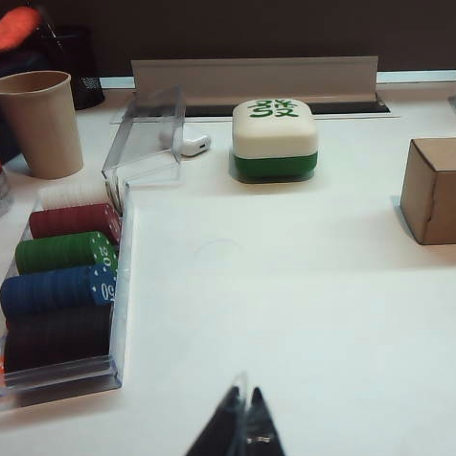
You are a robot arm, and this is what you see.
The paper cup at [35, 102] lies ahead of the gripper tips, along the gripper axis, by 34.5 centimeters.
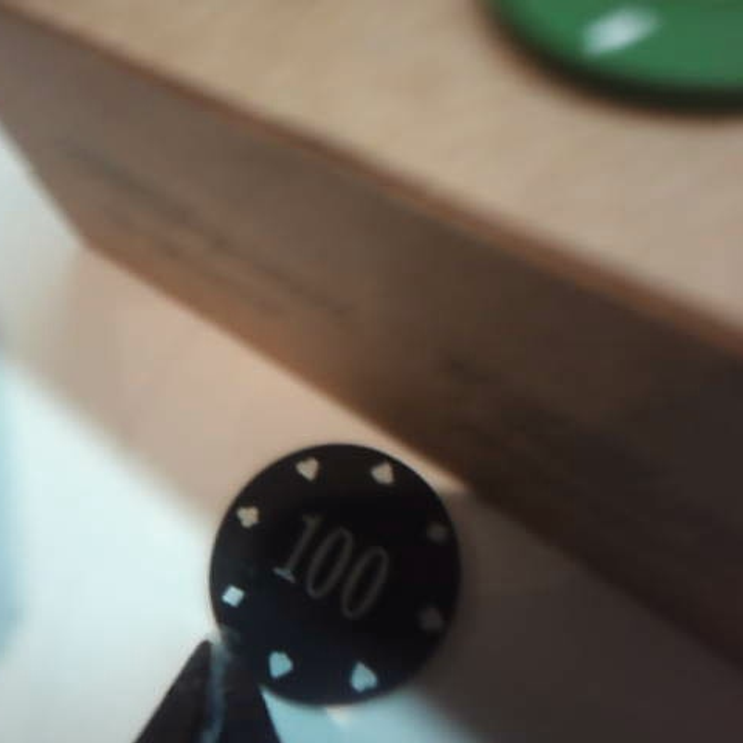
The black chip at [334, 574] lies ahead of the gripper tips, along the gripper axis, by 1.1 centimeters.
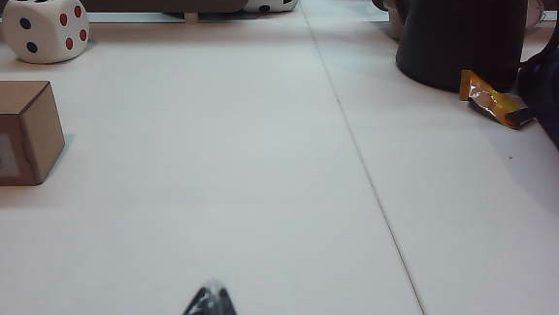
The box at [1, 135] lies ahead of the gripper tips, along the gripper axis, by 22.2 centimeters.
